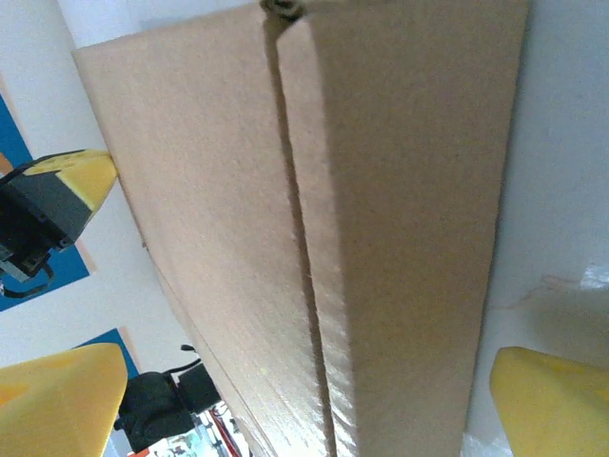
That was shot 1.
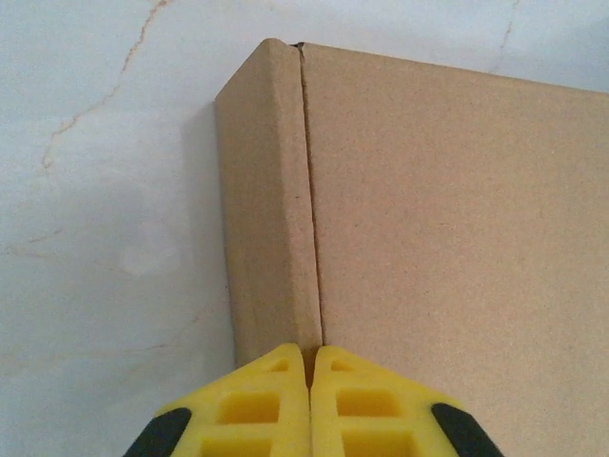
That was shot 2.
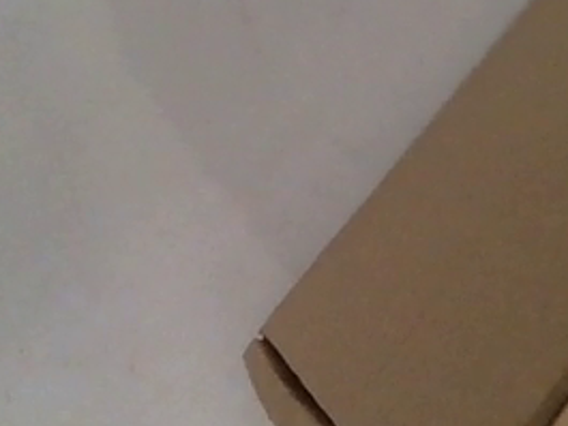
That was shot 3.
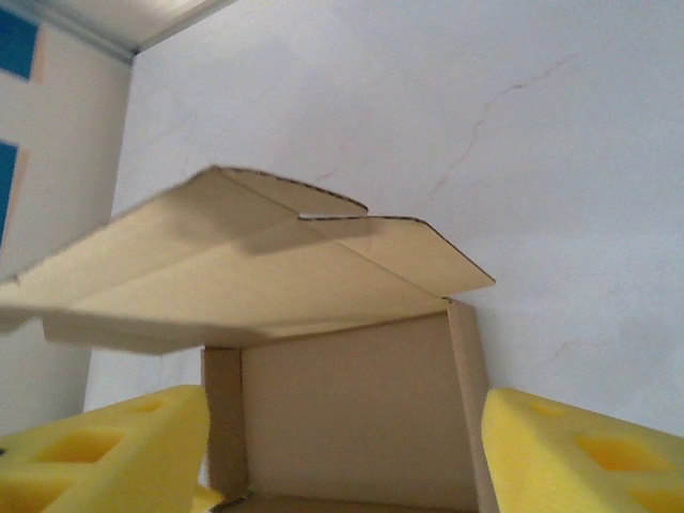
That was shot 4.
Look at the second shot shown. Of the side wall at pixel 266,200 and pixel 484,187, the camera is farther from pixel 484,187.
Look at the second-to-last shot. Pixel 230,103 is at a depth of 11.7 inches.
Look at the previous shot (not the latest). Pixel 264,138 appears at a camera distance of 11.7 inches.
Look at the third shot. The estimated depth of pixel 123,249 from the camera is 11.6 inches.
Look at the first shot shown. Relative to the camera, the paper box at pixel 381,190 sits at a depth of 2.5 inches.
